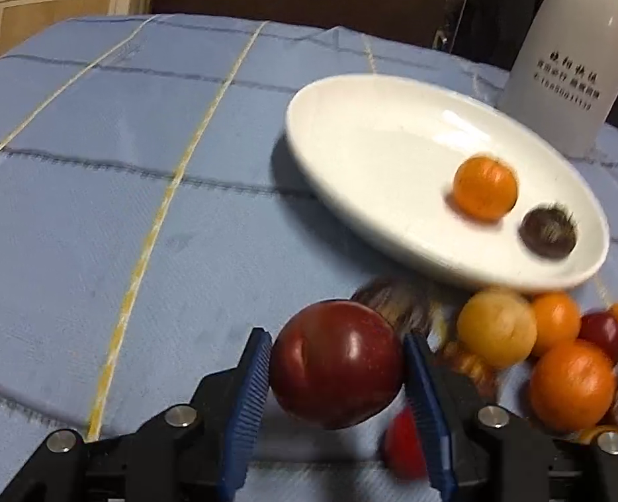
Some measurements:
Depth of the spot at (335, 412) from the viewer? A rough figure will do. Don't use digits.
eleven centimetres

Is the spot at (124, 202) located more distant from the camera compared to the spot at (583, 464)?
yep

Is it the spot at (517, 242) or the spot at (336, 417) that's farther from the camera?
the spot at (517, 242)

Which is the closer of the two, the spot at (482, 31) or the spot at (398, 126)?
the spot at (398, 126)

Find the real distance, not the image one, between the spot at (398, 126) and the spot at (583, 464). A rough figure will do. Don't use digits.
thirty-three centimetres

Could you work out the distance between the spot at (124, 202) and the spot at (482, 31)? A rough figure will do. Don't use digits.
one hundred seventeen centimetres

